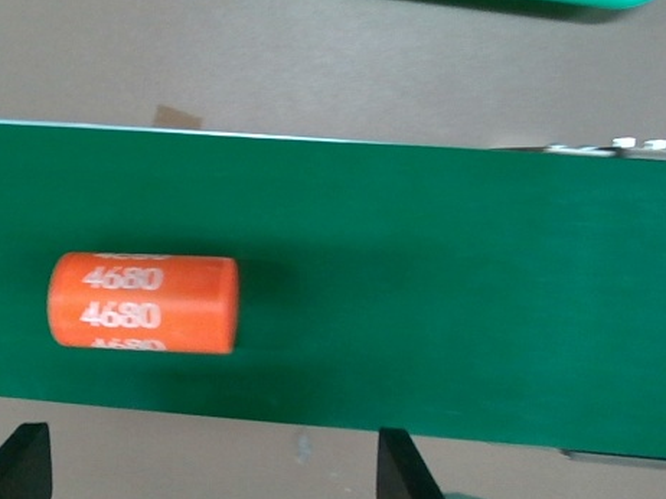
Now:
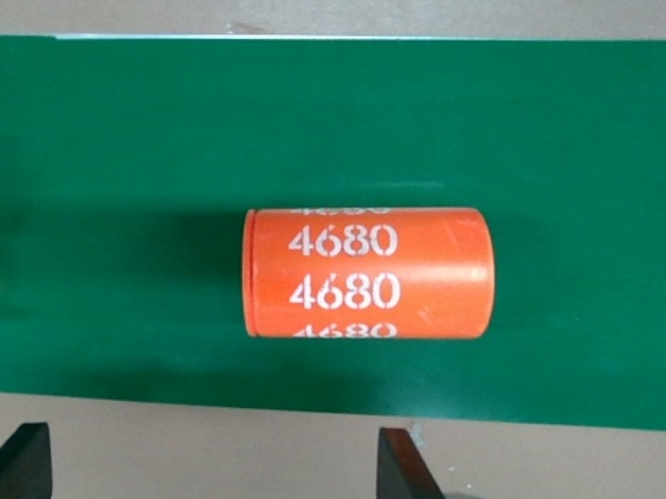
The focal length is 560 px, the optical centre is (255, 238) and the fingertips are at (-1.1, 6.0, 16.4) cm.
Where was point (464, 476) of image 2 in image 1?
[343, 479]
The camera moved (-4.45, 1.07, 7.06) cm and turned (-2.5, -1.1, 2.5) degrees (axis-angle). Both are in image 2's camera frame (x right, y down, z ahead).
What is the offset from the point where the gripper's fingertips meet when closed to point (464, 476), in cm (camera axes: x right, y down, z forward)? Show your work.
In image 1: (343, 479)
Lens distortion: small
With the camera's turn undone = (343, 479) rotated by (2.5, 1.1, -2.5) degrees = (362, 447)
Parallax in x = 362 − 464 = -102 px
Pixels from centre = 362 − 255 = 107 px
Depth = (focal length × move right − pixels from centre × move ahead) ÷ parallax = (560 × (-4.45) − 107 × 7.06) ÷ (-102) = (-2492 − 755.42) ÷ (-102) = -3247.42 ÷ (-102) = 31.8 cm
Right of the camera ≈ 12.0 cm
Down from the camera ≈ 13.6 cm
From the fingertips = (right, down, depth) − fingertips = (12.0, 13.6, 31.8) − (-1.1, 6.0, 16.4) = (13.1, 7.6, 15.4) cm
Is that point where the fingertips would close? no
